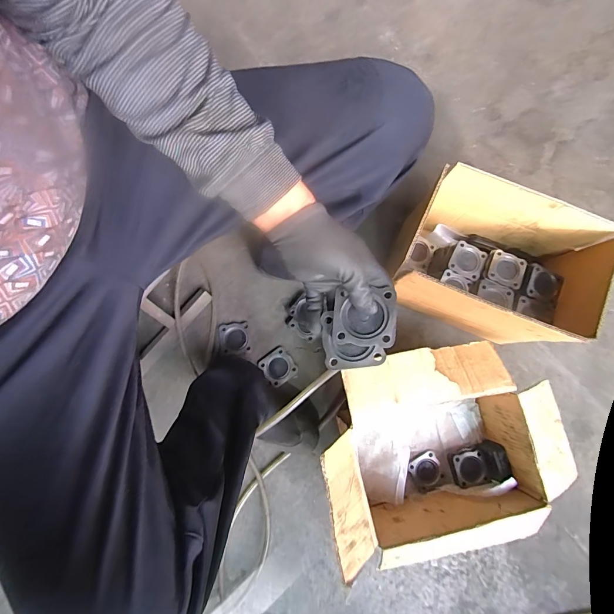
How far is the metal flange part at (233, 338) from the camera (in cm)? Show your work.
Opposite edges: (235, 321), (235, 354)
Actual size ≈ 7.2 cm
Size in pixels = 354 - 321 = 33 px
Focal length ≈ 360 px
Distance from the camera = focal length × actual size / size in pixels = 360 × 7.2 / 33 = 78.5 cm
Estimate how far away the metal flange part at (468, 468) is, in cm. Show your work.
Opposite edges: (468, 448), (468, 488)
Actual size ≈ 8.5 cm
Size in pixels = 488 - 448 = 40 px
Distance from the camera = focal length × actual size / size in pixels = 360 × 8.5 / 40 = 76.5 cm
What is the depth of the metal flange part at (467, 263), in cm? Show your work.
Opposite edges: (452, 253), (483, 269)
Actual size ≈ 7.2 cm
Size in pixels = √((483 - 452)² + (269 - 253)²) = 35 px
Distance from the camera = focal length × actual size / size in pixels = 360 × 7.2 / 35 = 74.1 cm
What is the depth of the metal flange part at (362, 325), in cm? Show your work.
Opposite edges: (332, 319), (396, 319)
Actual size ≈ 7.3 cm
Size in pixels = 396 - 332 = 64 px
Distance from the camera = focal length × actual size / size in pixels = 360 × 7.3 / 64 = 41.1 cm
